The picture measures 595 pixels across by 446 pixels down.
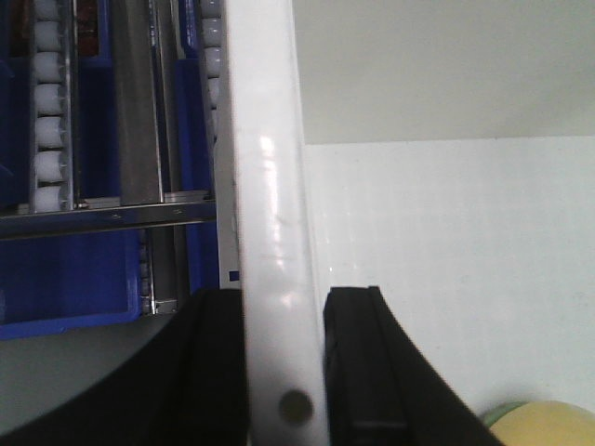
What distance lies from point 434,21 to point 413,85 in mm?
52

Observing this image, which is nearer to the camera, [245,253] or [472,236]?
[245,253]

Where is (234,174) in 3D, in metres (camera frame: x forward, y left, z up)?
(0.098, 0.011, 0.006)

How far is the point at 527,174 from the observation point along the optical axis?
36.5cm

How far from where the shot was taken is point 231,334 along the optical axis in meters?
0.092

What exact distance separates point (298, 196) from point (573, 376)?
14.13 inches

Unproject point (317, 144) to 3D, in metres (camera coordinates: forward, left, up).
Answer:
(0.369, -0.025, 0.047)

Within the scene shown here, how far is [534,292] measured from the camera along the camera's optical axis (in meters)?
0.339

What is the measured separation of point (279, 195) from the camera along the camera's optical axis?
9.6cm

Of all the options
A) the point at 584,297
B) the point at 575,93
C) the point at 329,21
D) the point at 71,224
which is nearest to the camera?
the point at 329,21

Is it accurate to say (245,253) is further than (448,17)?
No

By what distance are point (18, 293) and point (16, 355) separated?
396 millimetres

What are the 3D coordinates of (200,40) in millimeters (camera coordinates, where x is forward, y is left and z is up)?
(516, 96, 181)

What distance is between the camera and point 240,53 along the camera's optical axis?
10.8 centimetres

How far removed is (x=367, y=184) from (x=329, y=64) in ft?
0.387

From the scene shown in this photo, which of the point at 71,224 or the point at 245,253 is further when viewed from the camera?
the point at 71,224

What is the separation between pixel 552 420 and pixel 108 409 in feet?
1.101

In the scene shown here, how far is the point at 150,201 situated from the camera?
0.441 m

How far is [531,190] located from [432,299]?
124 mm

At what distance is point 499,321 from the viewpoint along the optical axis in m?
0.327

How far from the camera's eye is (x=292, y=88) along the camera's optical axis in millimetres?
106

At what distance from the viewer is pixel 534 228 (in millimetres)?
347

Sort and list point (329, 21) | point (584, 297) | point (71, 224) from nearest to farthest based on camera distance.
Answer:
point (329, 21) → point (584, 297) → point (71, 224)
